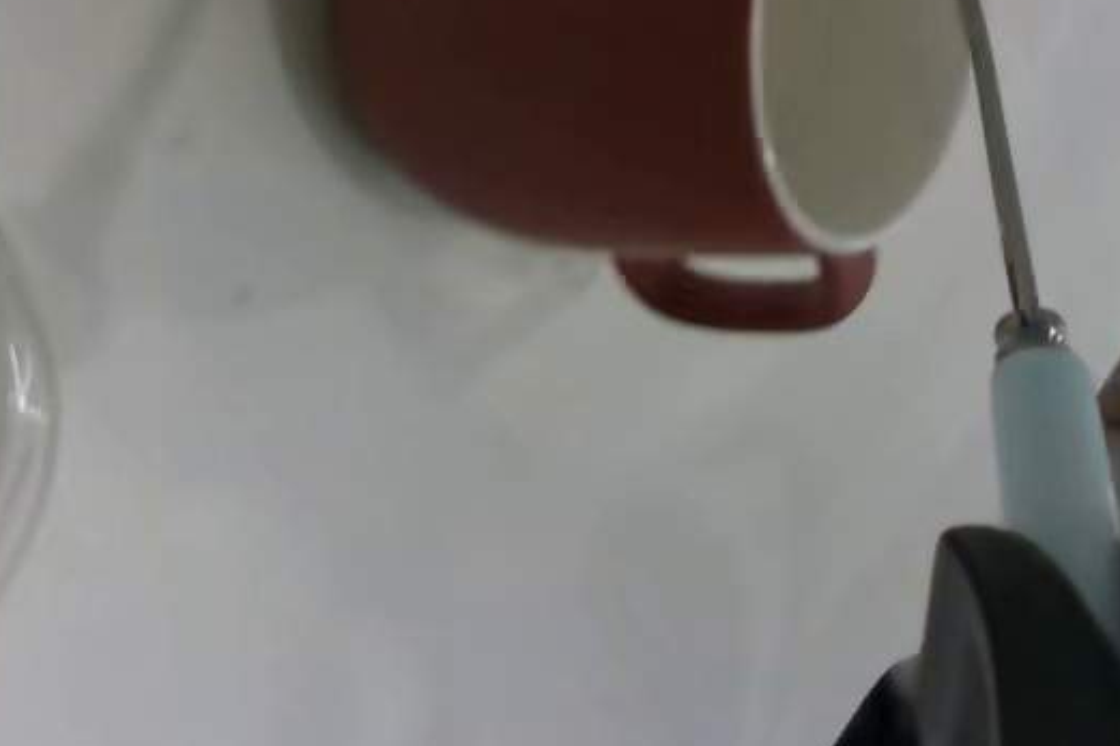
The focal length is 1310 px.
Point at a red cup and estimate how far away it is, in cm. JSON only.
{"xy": [645, 29], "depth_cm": 18.5}
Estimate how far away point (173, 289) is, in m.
0.22
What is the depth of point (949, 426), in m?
0.52
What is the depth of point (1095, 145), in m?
0.62
